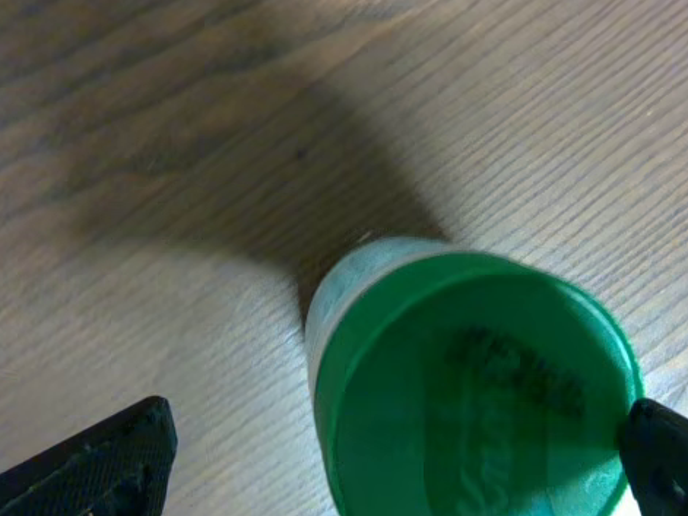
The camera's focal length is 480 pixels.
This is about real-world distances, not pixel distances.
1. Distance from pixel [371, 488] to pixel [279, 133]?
It's about 11.3 cm.
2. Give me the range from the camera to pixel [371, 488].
Approximately 8.7 cm.
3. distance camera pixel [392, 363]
Somewhere near 8.5 cm.
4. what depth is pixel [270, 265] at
Depth: 16.5 cm.
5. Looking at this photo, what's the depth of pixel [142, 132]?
15.7 cm, roughly.
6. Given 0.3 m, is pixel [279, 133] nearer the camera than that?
Yes.
